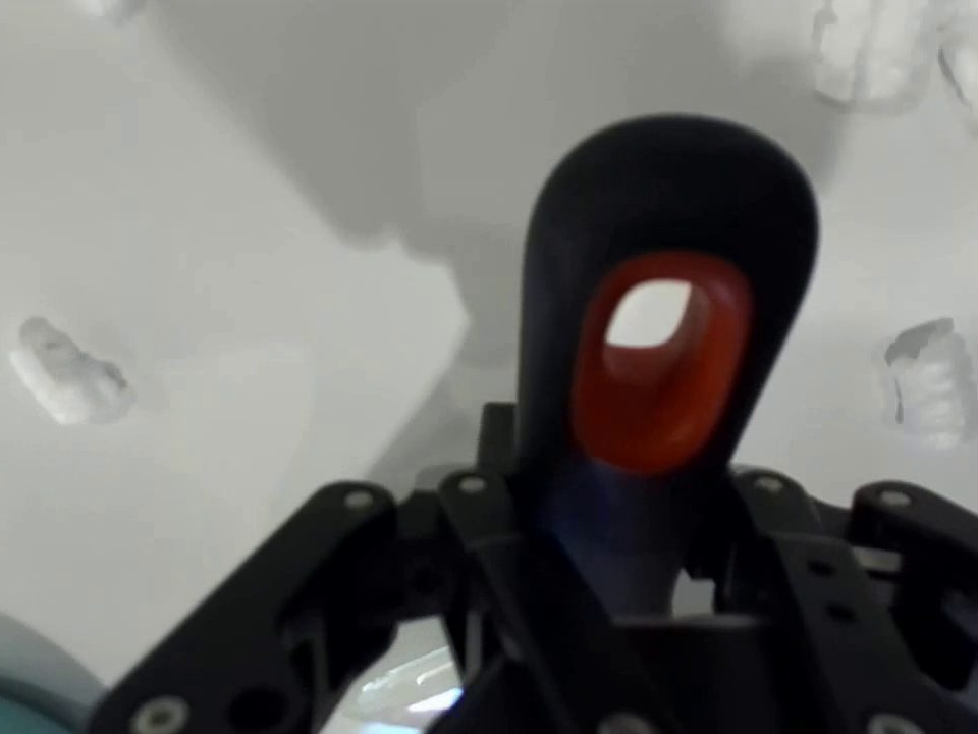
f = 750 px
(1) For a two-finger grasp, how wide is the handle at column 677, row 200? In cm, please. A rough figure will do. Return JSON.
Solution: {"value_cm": 4}
